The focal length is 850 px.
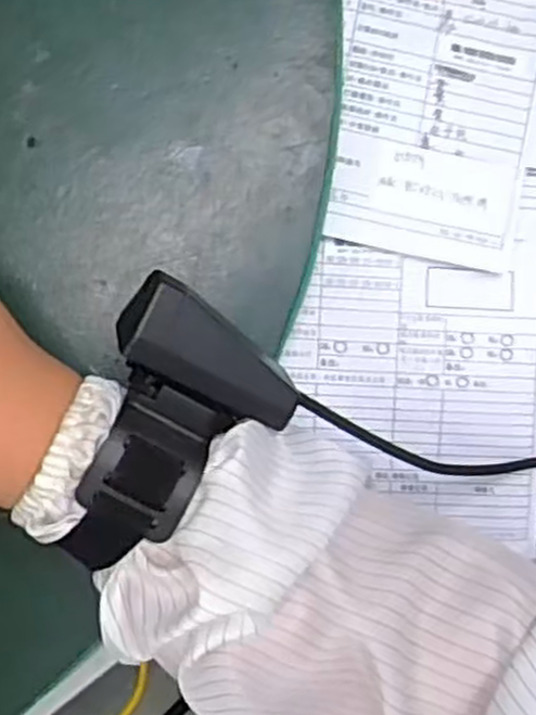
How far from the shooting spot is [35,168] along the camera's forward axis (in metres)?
0.341

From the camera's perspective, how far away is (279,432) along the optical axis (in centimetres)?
32.0

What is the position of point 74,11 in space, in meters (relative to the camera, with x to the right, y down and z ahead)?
(-0.077, -0.138, 0.342)

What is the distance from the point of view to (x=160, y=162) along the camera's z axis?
346mm

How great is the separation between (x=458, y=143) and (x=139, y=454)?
21.4 centimetres

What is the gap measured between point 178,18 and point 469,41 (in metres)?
0.137

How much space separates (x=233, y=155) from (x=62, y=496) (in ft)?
0.509

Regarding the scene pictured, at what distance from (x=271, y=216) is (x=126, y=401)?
10.1 cm

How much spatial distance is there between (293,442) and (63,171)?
142 mm

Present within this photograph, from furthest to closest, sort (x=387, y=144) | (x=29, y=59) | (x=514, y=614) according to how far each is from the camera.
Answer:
(x=387, y=144), (x=29, y=59), (x=514, y=614)

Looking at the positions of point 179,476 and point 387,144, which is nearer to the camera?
point 179,476

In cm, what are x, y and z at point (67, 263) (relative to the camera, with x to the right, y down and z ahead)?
(-8.0, -3.8, 34.1)

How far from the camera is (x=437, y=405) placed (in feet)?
1.316

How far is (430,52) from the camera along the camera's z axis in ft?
1.284

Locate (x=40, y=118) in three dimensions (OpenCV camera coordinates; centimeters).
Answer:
(-9.1, -9.5, 34.2)

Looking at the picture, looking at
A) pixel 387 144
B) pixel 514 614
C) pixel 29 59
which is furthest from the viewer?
pixel 387 144

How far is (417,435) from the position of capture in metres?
0.402

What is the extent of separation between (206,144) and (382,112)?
0.302ft

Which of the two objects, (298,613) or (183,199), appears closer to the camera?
(298,613)

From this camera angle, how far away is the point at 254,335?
0.350 m

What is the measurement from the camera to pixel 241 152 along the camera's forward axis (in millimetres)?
348

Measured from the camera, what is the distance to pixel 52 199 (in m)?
0.342
